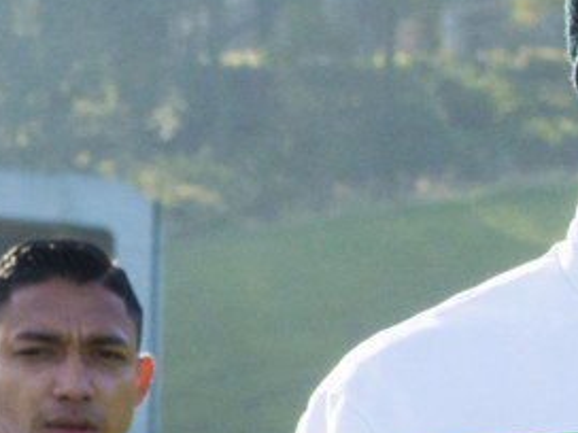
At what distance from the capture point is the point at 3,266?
11485 millimetres

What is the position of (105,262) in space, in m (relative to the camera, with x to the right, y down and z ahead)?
(-0.51, 0.13, 11.46)

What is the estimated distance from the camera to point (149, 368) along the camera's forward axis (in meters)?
11.6

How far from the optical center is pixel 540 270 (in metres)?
5.38

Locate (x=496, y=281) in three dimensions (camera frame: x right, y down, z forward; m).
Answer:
(0.27, 0.08, 5.32)

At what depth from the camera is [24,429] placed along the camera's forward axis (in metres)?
10.7

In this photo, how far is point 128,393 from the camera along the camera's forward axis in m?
10.9

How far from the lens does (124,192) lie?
3852 cm

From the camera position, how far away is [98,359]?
1091 centimetres

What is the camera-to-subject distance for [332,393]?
16.6 feet

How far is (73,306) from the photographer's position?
11.1 meters
